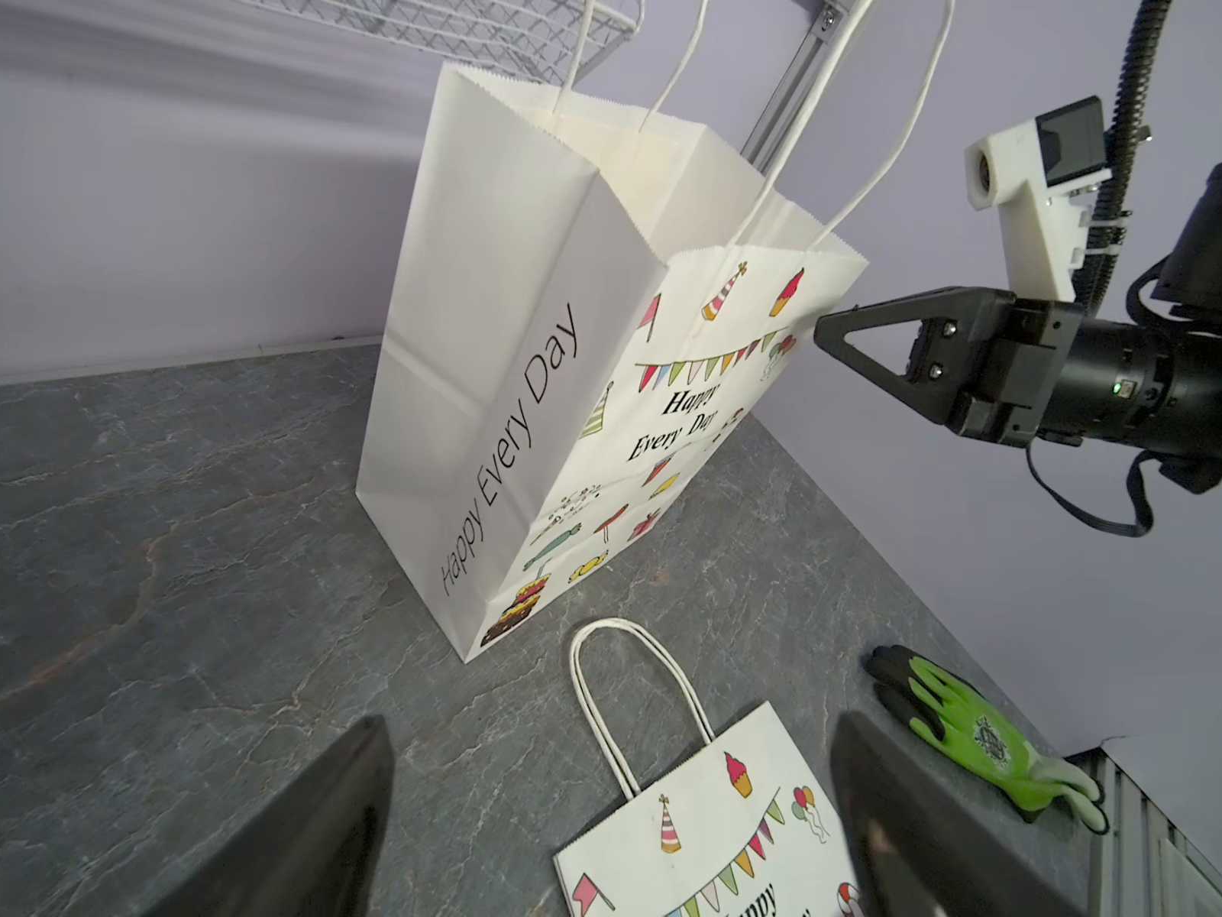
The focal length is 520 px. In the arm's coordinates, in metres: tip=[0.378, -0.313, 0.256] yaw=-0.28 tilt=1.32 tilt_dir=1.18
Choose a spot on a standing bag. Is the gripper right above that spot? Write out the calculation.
Standing bag: pixel (498, 357)
Spot straight below the gripper: below the picture
Error right in the picture ≈ -0.031 m
Error up in the picture ≈ 0.169 m
Picture right, in the arm's axes = (cos(yaw), sin(yaw)) = (cos(-0.28), sin(-0.28)) = (0.961, -0.276)
Picture up, in the arm's axes = (-sin(yaw), cos(yaw)) = (0.276, 0.961)
Move = error right * picture right + error up * picture up = -0.031 * (0.961, -0.276) + 0.169 * (0.276, 0.961) = (0.017, 0.171) m
Goal = tip + move = (0.378, -0.313) + (0.017, 0.171) = (0.395, -0.142) m
Length of the move = sqrt(0.017^2 + 0.171^2) = 0.172 m
Lined up (within 0.02 m)? 0.172 >= 0.02, so no
